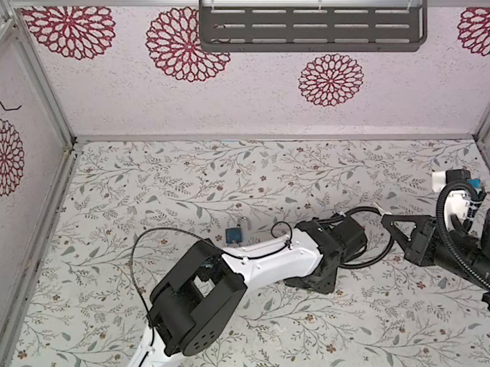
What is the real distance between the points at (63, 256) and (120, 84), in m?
0.455
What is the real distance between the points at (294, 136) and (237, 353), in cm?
63.9
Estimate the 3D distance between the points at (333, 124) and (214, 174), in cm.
37.7
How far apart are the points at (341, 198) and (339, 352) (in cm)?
38.7
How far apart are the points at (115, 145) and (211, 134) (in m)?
0.270
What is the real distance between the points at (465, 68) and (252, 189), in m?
0.627
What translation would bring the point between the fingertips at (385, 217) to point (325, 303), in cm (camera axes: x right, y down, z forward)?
-6.2, 20.1, 22.0
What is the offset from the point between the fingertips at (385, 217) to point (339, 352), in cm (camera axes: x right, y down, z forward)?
-4.6, 27.9, 15.2
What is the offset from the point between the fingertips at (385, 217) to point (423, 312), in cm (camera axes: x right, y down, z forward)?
14.1, 21.7, 20.7
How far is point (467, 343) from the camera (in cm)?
87.4
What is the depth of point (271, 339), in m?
0.876
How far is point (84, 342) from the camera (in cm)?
87.4
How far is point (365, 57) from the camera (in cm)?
109.5
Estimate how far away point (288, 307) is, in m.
0.918
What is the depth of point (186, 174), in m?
1.159
